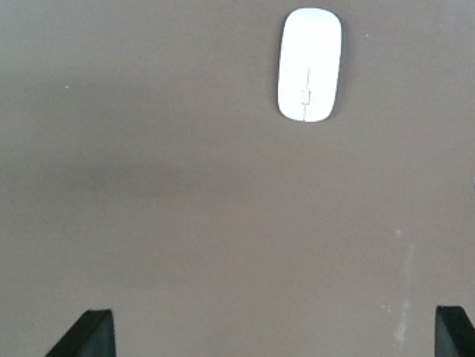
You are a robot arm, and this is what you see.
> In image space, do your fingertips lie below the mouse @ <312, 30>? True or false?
True.
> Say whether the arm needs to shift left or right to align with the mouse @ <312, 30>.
That's right.
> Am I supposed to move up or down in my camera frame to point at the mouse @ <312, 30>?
Go up.
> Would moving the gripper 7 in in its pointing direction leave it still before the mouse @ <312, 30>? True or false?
true
